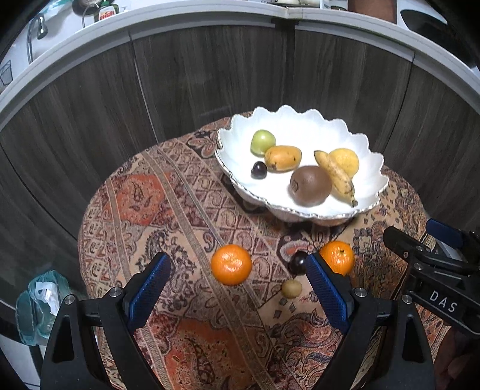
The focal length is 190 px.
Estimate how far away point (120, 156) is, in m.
0.387
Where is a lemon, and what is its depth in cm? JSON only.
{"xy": [344, 160], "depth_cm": 25.6}
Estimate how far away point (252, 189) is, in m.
0.268
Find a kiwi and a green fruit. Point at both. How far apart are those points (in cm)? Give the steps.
Kiwi: pixel (310, 185), depth ~ 23.2 cm
Green fruit: pixel (262, 142), depth ~ 30.5 cm
Difference across the image ~ 9.7 cm
Depth difference = 30.5 - 23.2 = 7.3 cm
Total distance = sqrt(difference across the image**2 + depth difference**2) = sqrt(9.7**2 + 7.3**2) = 12.1 cm
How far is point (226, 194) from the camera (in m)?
0.286
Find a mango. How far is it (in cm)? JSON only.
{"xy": [283, 157], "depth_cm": 28.2}
